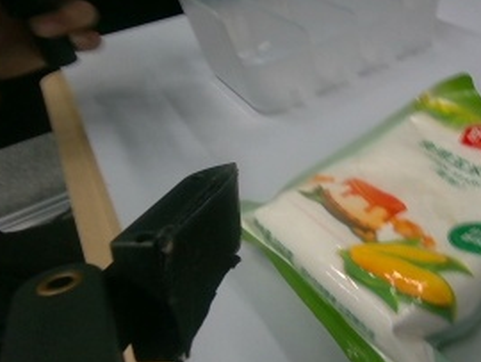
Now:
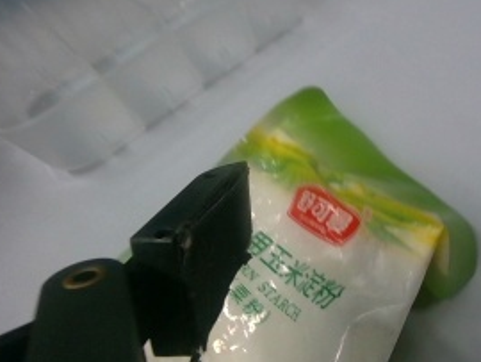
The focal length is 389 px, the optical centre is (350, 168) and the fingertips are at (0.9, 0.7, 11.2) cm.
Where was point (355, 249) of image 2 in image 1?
out of view
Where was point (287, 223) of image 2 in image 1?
[461, 145]
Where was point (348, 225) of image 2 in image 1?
out of view
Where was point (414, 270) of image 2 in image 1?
out of view
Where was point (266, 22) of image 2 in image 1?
[409, 40]
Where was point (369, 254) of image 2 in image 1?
out of view
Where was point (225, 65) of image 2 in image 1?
[377, 62]
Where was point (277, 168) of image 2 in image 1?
[444, 117]
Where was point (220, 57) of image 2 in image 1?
[375, 57]
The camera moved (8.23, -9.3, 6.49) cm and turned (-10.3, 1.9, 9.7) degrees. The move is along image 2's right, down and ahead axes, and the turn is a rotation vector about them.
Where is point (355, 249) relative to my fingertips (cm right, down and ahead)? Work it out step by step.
Match in image 1: out of view, so can't triangulate
Depth ~ 15.2 cm
Right of the camera = (x - centre x) * depth / focal length = (355 - 350) * 15.2 / 389 = 0.2 cm
Down from the camera = (y - centre y) * depth / focal length = (249 - 168) * 15.2 / 389 = 3.2 cm
From the fingertips = (right, down, depth) - fingertips = (0.2, 3.2, 15.2) - (0.9, 0.7, 11.2) = (-0.7, 2.5, 4.0) cm
Between the fingers? no
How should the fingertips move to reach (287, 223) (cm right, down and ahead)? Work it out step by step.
Match in image 1: (461, 145)
Lens distortion: small
Corrected for the turn = (461, 145) rotated by (10.3, -1.9, -9.7) degrees = (439, 56)
Shift in y = 56 - 223 = -167 px
Pixels from centre = 56 - 168 = -112 px
Depth = (focal length * move down - pixels from centre * move ahead) / shift = (389 * (-9.3) - (-112) * 6.49) / (-167) = (-3617.7 - (-726.88)) / (-167) = -2890.82 / (-167) = 17.3 cm
Right of the camera = (x - centre x) * depth / focal length = (287 - 350) * 17.3 / 389 = -2.8 cm
Down from the camera = (y - centre y) * depth / focal length = (223 - 168) * 17.3 / 389 = 2.4 cm
From the fingertips = (right, down, depth) - fingertips = (-2.8, 2.4, 17.3) - (0.9, 0.7, 11.2) = (-3.7, 1.7, 6.1) cm
Between the fingers? no
